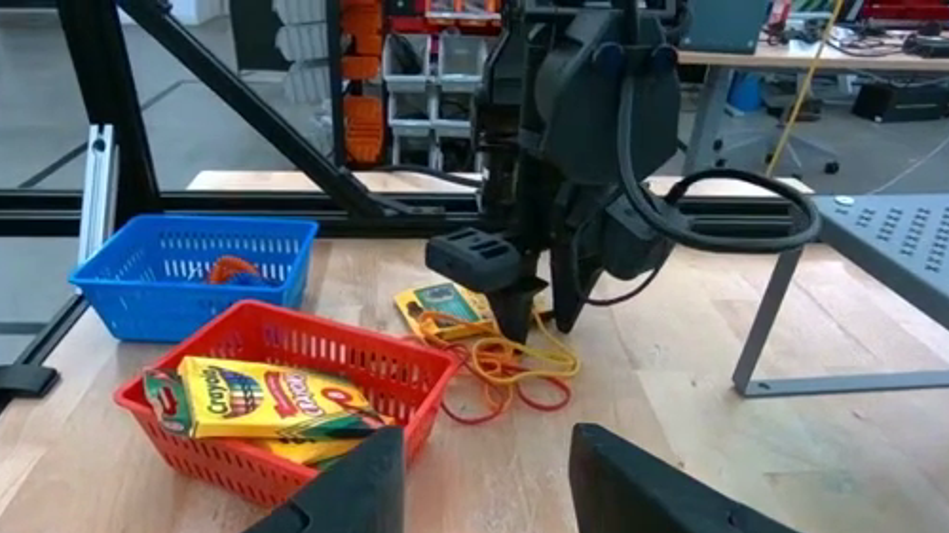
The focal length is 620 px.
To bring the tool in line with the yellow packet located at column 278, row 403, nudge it left.
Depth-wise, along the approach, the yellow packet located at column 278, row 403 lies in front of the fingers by 18.7 centimetres.
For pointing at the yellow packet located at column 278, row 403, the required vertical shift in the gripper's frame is down.
